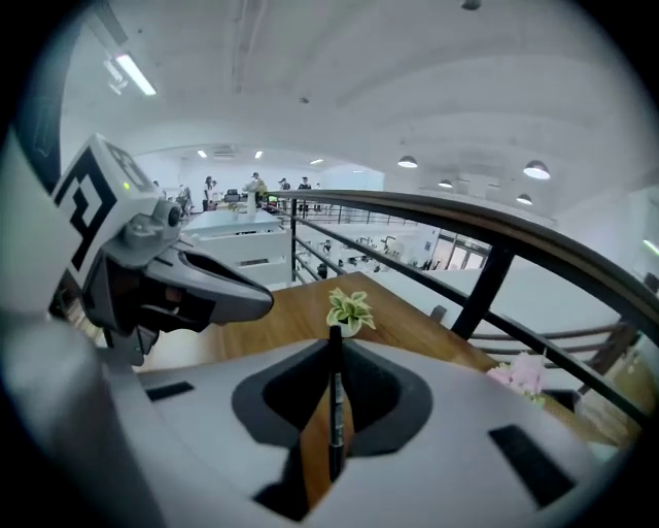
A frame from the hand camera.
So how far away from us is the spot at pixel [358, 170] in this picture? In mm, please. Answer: About 4861 millimeters.
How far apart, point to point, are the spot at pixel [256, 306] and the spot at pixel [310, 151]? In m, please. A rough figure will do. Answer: About 4.23 meters apart.
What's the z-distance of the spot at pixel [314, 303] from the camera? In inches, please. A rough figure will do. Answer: 15 inches or so.
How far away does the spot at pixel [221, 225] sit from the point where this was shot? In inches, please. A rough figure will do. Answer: It's roughly 39 inches from the lens.
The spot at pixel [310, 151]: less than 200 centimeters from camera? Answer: no
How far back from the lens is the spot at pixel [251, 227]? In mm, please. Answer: Around 1133 millimeters.
